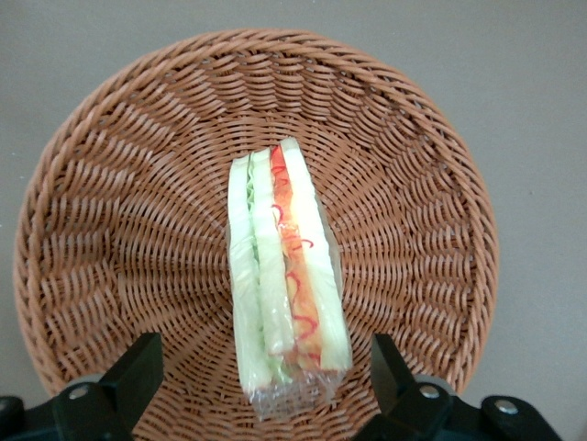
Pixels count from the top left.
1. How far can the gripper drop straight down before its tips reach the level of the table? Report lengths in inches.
The tips are 4.3 inches up.
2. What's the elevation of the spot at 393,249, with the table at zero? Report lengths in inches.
It's 0.7 inches up.
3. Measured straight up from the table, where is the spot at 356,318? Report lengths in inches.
It's 0.7 inches up.
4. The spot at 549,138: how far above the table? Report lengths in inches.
Its height is 0.0 inches.
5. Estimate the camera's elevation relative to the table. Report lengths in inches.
It's 10.7 inches up.
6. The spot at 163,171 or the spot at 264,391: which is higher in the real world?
It's the spot at 264,391.
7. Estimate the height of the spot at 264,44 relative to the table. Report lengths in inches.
Its height is 2.4 inches.
